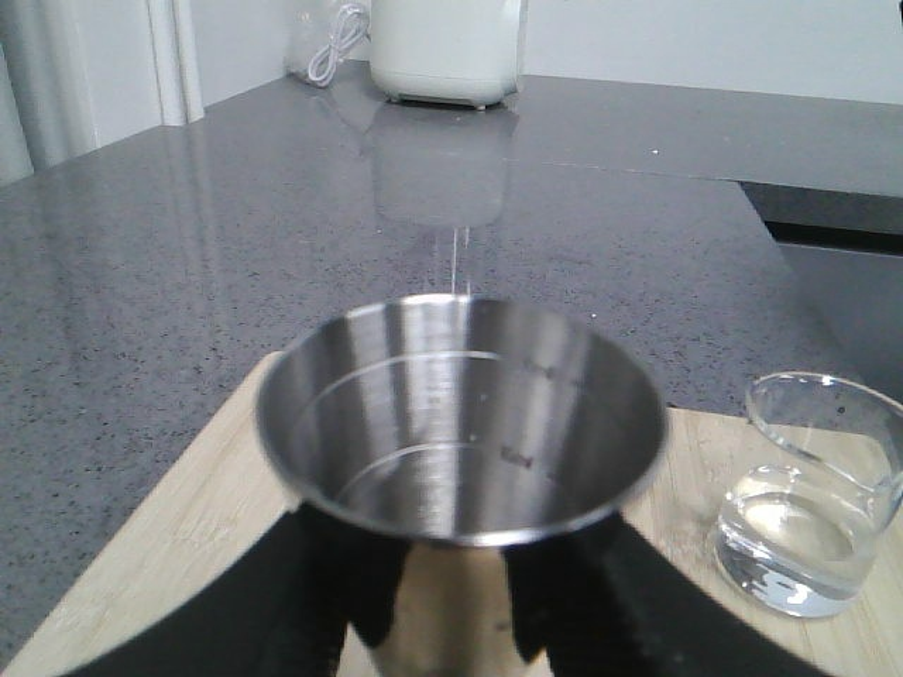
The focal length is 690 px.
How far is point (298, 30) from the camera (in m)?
1.074
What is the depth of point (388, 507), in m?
0.116
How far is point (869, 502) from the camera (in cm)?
21.2
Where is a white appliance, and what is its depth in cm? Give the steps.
Location: (438, 50)
Opposite edges: (370, 54), (521, 54)
Size in the image = 521 - 370 = 151 px
Actual size ~ 20.4 cm
Distance = focal length * actual size / size in the image = 690 * 20.4 / 151 = 93.2 cm
